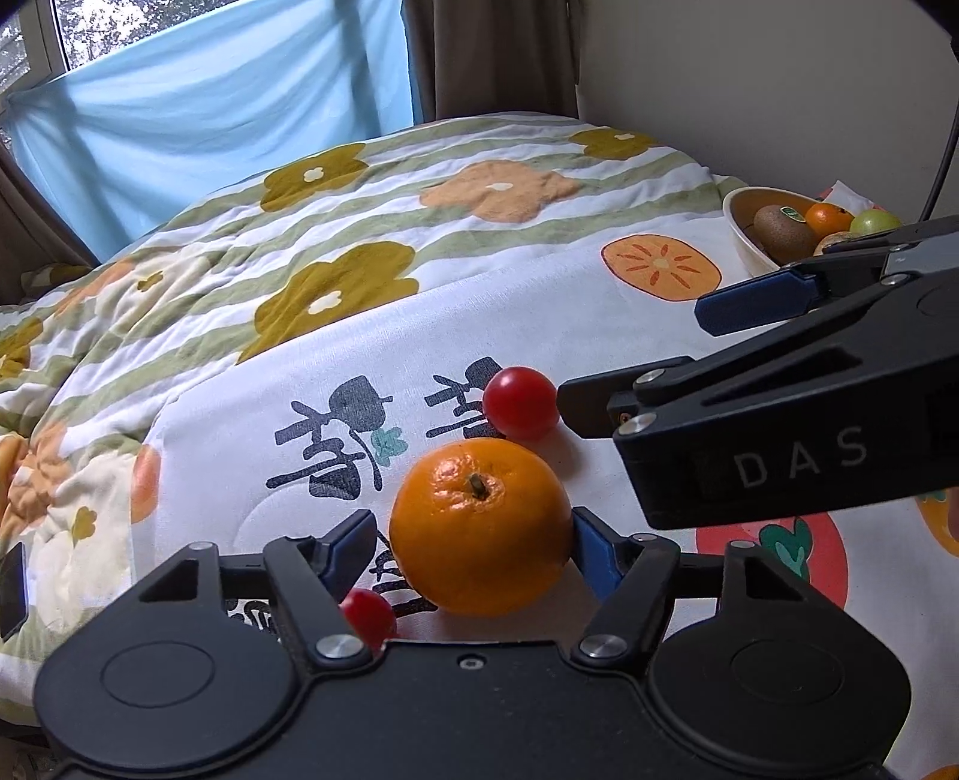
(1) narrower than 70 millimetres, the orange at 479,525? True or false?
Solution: True
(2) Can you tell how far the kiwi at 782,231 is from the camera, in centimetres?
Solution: 23.9 centimetres
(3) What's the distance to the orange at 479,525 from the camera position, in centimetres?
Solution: 11.6 centimetres
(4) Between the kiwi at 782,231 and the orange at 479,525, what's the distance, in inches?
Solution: 11.6 inches
